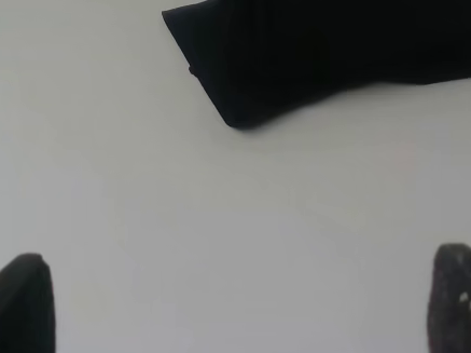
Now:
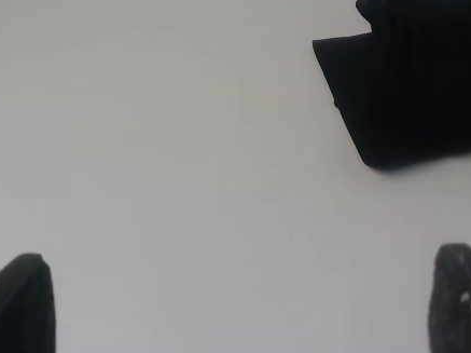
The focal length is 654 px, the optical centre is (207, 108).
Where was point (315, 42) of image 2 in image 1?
[164, 13]
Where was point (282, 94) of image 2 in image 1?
[139, 70]
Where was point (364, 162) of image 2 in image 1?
[228, 124]
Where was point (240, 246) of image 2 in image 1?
[116, 229]
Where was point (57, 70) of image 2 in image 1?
out of view
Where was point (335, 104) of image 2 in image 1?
[191, 71]
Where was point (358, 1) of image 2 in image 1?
out of view
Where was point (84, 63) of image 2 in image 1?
out of view
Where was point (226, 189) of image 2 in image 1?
[94, 175]
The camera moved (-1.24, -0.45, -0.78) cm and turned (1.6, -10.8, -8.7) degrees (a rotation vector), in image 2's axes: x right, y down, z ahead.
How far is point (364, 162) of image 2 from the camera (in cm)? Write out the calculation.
Match in image 1: (228, 124)
Lens distortion: small
With the camera's turn undone = (228, 124) rotated by (-1.6, 10.8, 8.7) degrees = (349, 155)
Parallax in x = 349 − 364 = -15 px
Pixels from centre = 349 − 207 = 142 px
Depth = (focal length × move right − pixels from centre × move ahead) ÷ parallax = (654 × (-1.24) − 142 × (-0.78)) ÷ (-15) = (-810.96 − (-110.76)) ÷ (-15) = -700.2 ÷ (-15) = 46.7 cm
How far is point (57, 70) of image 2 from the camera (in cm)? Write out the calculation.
Match in image 1: out of view, so can't triangulate
Estimated depth ≈ 54.4 cm
